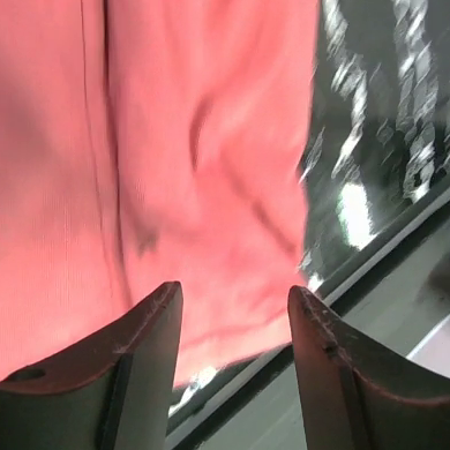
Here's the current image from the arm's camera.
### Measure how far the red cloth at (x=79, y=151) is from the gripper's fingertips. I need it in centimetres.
About 7.0 centimeters.

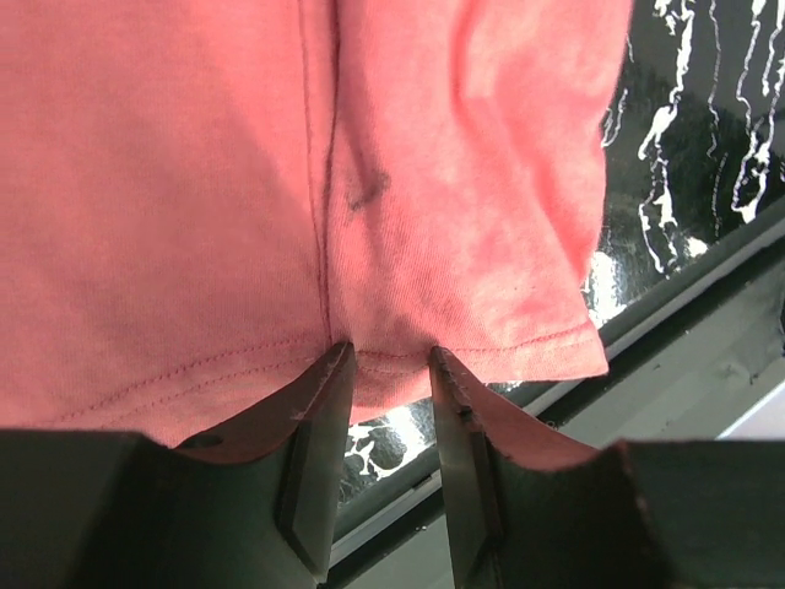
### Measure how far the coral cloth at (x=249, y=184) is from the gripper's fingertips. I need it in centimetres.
About 6.6 centimeters.

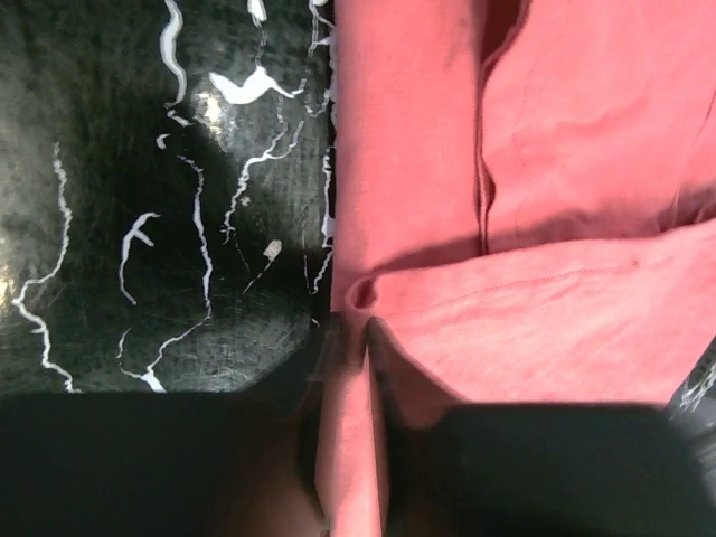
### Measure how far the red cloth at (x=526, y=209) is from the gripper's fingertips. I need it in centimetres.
About 8.3 centimeters.

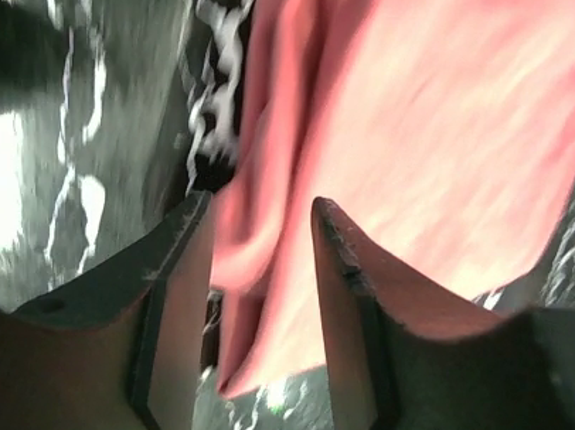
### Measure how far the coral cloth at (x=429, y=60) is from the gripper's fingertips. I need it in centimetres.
About 12.1 centimeters.

